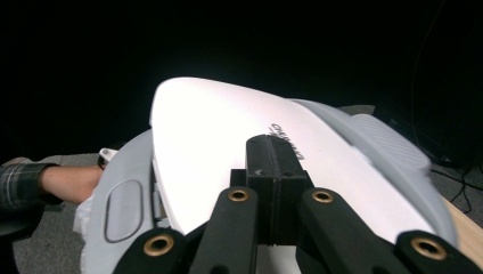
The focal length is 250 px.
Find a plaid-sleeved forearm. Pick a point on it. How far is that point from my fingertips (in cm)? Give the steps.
Where the fingertips would meet: at (260, 151), depth ~ 11.2 cm
Plaid-sleeved forearm: at (21, 196), depth ~ 35.0 cm
Ahead = object depth - fingertip depth = 35.0 - 11.2 = 23.8 cm
Right of the fingertips ~ -32.2 cm
Down from the fingertips ~ 7.9 cm
Distance = sqrt(ahead**2 + right**2 + down**2) = sqrt(23.8**2 + (-32.2)**2 + 7.9**2) = 40.8 cm
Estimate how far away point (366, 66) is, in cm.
138.5
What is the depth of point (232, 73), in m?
1.16
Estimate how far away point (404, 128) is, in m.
1.52
